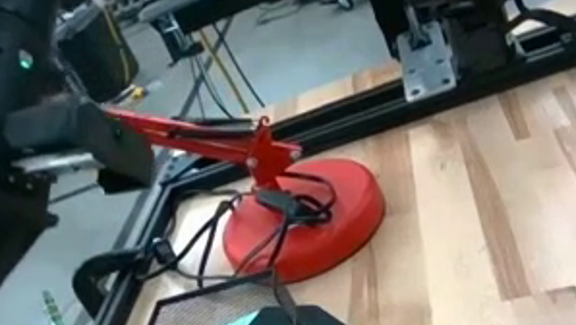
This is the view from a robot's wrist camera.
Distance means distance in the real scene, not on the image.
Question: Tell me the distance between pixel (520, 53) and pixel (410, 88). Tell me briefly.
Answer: Somewhere around 10.6 centimetres.

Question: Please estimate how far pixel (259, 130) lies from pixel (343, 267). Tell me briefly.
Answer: Looks like 13.5 centimetres.

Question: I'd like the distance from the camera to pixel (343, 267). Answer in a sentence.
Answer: I'd estimate 49.2 centimetres.

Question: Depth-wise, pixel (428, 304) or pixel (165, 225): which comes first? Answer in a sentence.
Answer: Pixel (428, 304) is the nearer one.

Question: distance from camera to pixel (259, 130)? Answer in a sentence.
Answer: Its depth is about 53.3 centimetres.

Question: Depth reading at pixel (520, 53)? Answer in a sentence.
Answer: It's roughly 62.9 centimetres from the lens.

